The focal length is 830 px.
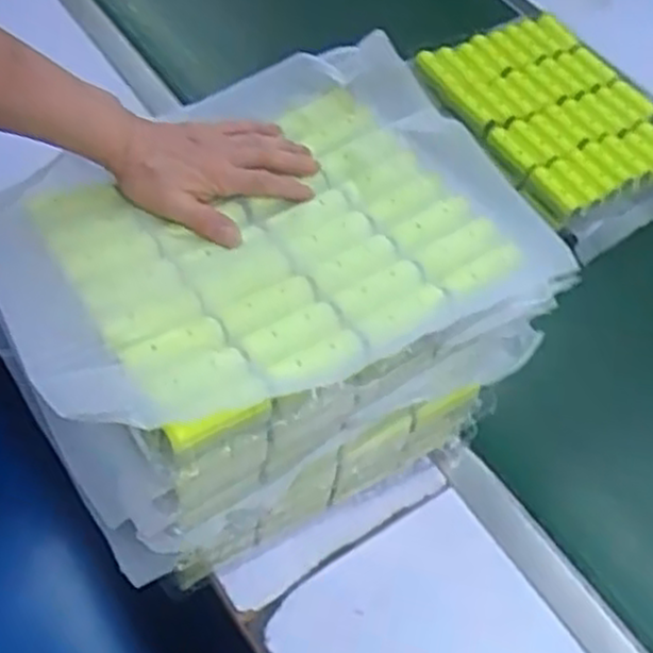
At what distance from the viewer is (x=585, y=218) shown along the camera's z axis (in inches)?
40.38

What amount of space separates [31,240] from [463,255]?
328 mm

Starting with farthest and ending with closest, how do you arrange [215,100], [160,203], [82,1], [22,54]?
[82,1], [215,100], [160,203], [22,54]

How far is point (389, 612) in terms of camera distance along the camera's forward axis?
2.525ft

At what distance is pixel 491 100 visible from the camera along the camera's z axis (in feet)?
3.659

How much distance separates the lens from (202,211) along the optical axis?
0.647m

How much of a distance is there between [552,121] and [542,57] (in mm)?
134

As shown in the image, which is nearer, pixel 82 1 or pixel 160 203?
pixel 160 203

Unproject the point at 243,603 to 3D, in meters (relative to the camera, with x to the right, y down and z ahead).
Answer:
(-0.075, 0.249, 0.752)

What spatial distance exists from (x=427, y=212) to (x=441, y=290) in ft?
0.280

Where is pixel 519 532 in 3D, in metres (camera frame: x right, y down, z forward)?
(0.190, 0.203, 0.831)

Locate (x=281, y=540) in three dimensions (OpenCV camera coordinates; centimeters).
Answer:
(-4.2, 20.0, 78.3)

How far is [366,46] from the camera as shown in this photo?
73.8 centimetres

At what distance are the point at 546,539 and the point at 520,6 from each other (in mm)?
967

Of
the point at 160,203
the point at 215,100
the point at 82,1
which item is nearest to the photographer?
the point at 160,203

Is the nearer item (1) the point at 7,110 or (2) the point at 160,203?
(1) the point at 7,110

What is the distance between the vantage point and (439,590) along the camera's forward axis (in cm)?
78.6

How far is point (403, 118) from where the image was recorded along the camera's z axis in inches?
29.02

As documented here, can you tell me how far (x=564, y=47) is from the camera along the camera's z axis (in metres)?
1.204

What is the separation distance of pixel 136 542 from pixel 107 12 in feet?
3.053

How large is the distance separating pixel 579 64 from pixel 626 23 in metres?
0.398

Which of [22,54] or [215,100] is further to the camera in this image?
[215,100]

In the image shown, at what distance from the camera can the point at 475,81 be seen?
3.711 feet
